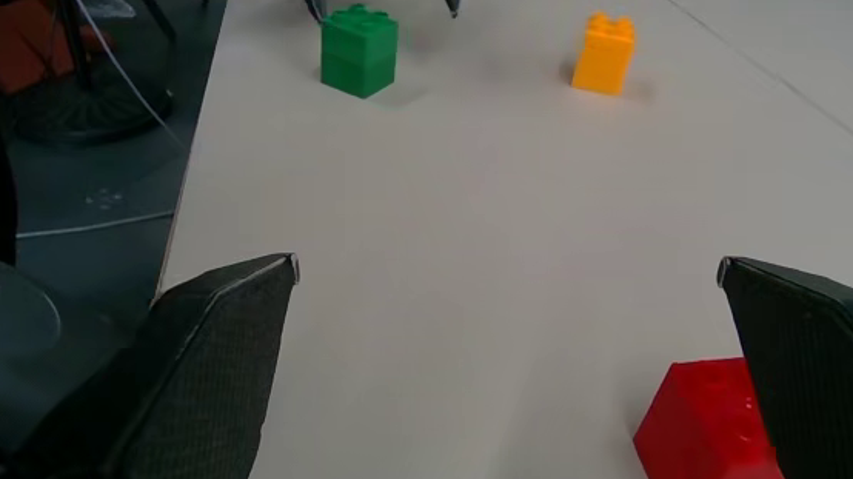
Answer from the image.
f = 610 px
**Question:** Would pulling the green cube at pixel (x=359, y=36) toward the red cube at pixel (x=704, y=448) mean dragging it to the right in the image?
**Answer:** yes

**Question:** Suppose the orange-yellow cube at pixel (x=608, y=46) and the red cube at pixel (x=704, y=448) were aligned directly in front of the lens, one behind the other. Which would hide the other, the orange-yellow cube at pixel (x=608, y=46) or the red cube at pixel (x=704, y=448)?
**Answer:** the red cube

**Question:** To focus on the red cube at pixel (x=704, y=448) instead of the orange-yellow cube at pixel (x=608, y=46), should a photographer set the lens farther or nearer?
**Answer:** nearer

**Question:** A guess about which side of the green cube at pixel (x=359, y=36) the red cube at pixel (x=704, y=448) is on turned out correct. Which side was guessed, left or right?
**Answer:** right

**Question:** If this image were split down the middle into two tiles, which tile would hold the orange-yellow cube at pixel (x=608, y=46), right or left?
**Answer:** right

